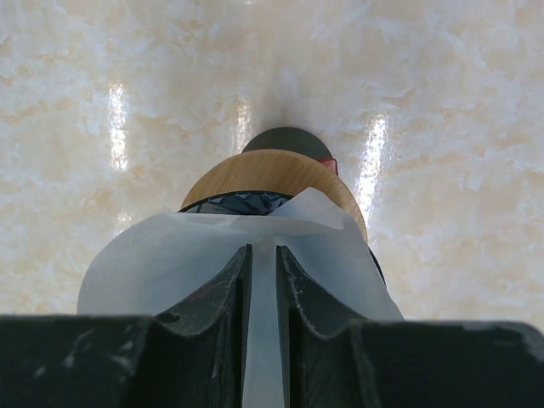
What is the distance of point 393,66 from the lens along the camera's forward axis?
27.0 cm

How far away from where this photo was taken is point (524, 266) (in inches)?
12.42

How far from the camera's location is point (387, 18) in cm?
26.0

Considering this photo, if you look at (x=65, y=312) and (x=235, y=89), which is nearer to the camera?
(x=235, y=89)

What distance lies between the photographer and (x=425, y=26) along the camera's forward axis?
0.259 meters

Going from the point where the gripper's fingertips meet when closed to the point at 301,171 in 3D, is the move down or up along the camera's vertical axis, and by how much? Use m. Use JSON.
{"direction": "up", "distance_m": 0.037}

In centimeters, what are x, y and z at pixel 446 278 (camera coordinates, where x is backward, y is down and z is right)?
(-32.6, 7.1, 17.2)

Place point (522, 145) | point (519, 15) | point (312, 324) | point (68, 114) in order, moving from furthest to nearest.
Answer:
point (68, 114), point (522, 145), point (519, 15), point (312, 324)

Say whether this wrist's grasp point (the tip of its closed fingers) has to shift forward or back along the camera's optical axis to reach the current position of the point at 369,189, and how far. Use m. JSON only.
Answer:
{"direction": "forward", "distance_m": 0.155}

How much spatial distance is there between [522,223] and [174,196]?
1.069ft

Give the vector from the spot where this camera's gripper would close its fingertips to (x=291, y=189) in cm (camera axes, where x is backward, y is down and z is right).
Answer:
(-0.9, -2.8, 1.3)

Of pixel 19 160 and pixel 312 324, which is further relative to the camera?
pixel 19 160

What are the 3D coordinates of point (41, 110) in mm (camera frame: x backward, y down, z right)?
(-306, -89, -215)

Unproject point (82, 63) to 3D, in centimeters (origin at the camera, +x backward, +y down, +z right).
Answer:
(-29.0, -12.6, -16.7)

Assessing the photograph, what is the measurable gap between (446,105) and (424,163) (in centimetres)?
5.1

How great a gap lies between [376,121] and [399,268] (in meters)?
0.144

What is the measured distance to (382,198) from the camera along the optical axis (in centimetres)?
30.6

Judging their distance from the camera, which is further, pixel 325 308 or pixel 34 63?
pixel 34 63

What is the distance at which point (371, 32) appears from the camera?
0.264 metres

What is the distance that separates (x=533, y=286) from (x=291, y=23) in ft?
1.096

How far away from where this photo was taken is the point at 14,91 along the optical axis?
303 millimetres

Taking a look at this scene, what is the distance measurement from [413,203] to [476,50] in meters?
0.133

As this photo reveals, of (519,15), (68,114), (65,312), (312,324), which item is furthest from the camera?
(65,312)

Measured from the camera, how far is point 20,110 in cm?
30.8

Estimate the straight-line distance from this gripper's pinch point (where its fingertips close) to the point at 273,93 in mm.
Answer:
179

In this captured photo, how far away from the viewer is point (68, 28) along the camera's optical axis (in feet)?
0.923

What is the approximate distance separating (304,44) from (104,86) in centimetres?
18.0
